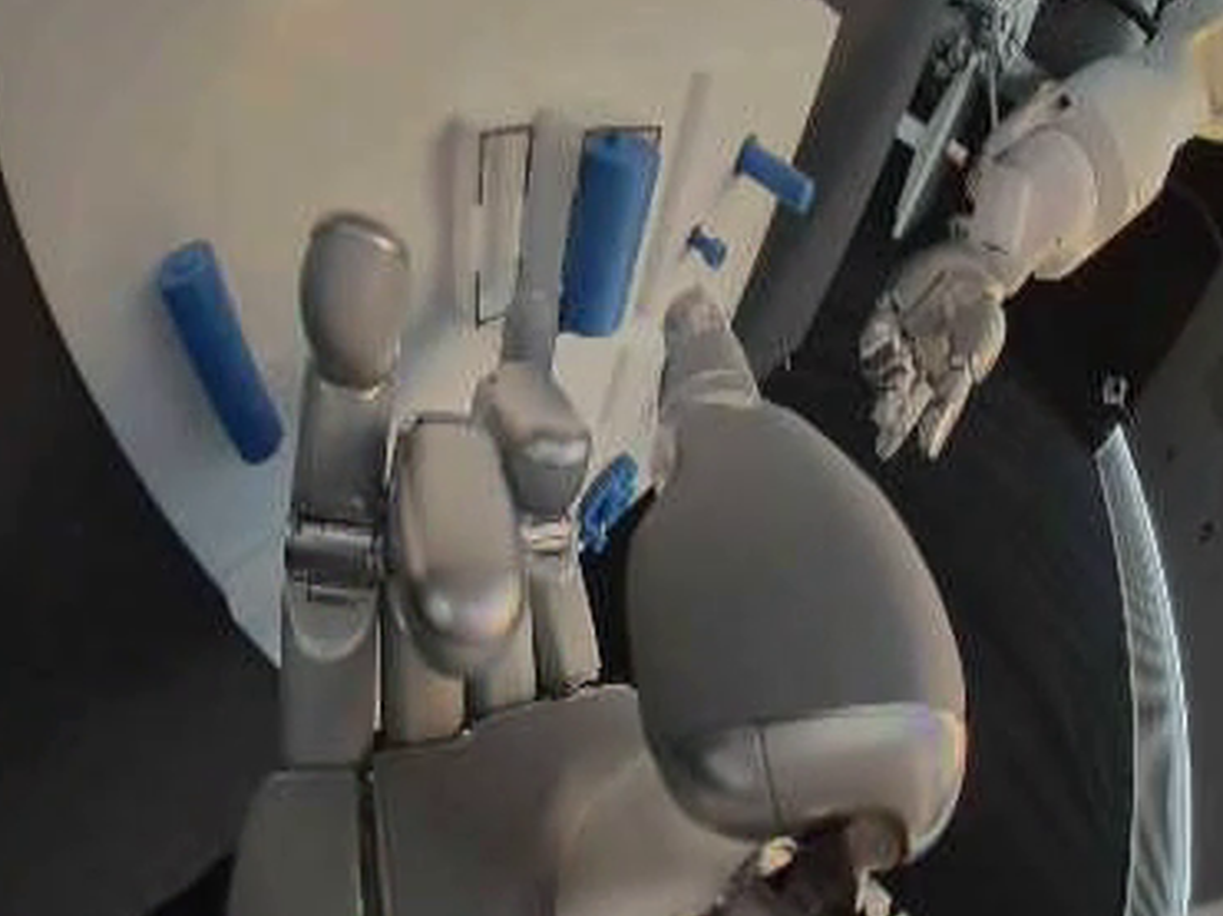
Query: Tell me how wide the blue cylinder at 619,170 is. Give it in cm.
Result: 2.4 centimeters.
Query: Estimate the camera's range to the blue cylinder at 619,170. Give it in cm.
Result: 13.4 centimeters.
